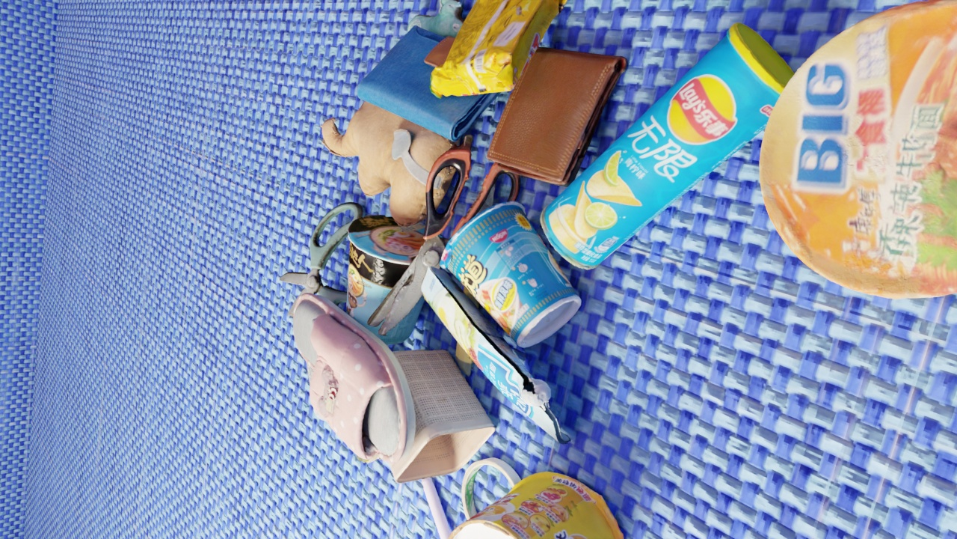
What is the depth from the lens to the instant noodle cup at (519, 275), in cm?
63.4
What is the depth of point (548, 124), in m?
0.607
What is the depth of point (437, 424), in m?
0.684
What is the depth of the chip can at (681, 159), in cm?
53.3
